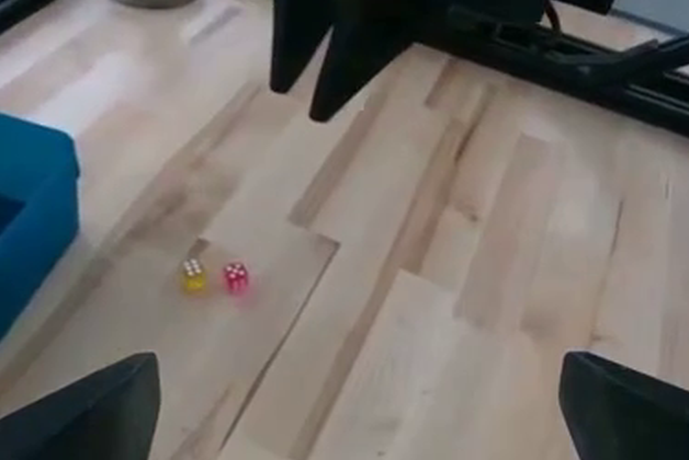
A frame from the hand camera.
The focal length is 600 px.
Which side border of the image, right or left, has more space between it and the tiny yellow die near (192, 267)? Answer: Right
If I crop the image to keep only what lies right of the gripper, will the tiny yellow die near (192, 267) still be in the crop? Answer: No
